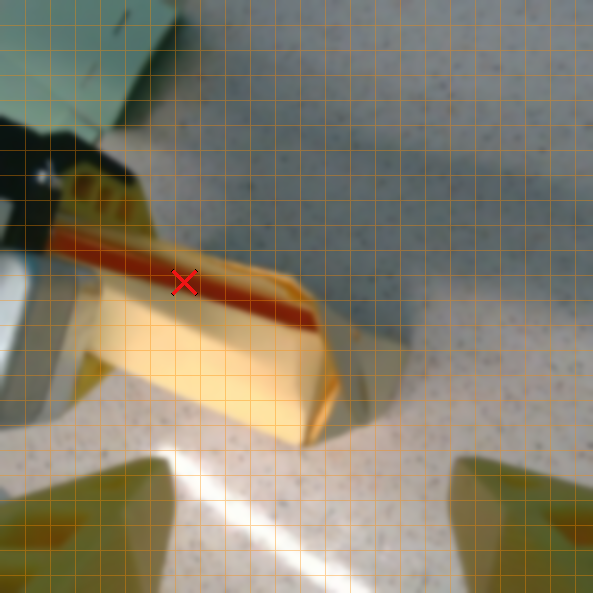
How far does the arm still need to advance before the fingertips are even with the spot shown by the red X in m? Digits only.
0.084
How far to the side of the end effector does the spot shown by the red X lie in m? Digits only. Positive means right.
-0.042
